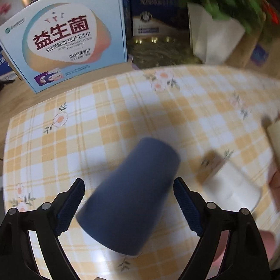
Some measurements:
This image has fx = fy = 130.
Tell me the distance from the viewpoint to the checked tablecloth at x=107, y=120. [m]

about 0.200 meters

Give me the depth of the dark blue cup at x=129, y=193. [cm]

about 10.5 centimeters

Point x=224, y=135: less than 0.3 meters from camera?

yes

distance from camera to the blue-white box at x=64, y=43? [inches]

about 7.8 inches

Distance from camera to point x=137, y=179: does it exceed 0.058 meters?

yes

